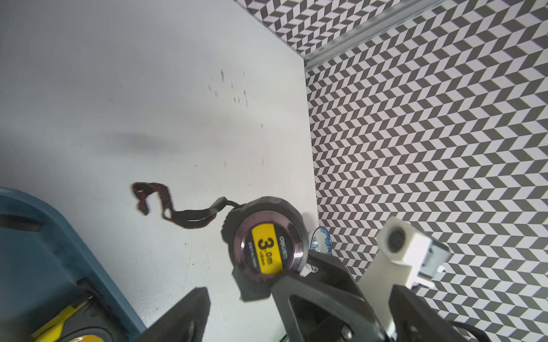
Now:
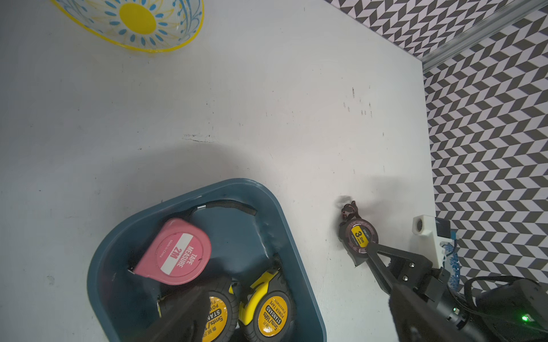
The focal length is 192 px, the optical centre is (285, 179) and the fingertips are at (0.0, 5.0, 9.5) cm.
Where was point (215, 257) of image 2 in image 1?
out of view
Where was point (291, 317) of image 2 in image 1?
out of view
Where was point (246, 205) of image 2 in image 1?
[17, 217]
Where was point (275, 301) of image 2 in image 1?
[82, 340]
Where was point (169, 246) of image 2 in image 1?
out of view
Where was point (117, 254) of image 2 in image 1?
out of view
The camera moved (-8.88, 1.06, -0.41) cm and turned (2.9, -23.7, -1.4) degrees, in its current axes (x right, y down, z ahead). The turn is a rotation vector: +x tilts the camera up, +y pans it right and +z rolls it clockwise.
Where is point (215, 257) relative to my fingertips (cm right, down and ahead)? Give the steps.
In image 1: out of view, so can't triangulate
Estimated depth ~ 24.4 cm
Right of the camera ~ -9.0 cm
Down from the camera ~ 9.3 cm
From the fingertips = (right, down, depth) - fingertips = (-9.0, 9.3, 24.4) - (0.0, 5.0, 9.5) = (-9.0, 4.3, 14.9) cm
If I closed now, would that point be between the fingertips? no
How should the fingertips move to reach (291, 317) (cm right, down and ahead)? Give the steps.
In image 1: out of view, so can't triangulate
Estimated depth ~ 25.0 cm
Right of the camera ~ 0.7 cm
Down from the camera ~ 16.8 cm
From the fingertips = (right, down, depth) - fingertips = (0.7, 16.8, 25.0) - (0.0, 5.0, 9.5) = (0.7, 11.8, 15.5) cm
If I closed now, would that point be between the fingertips? no
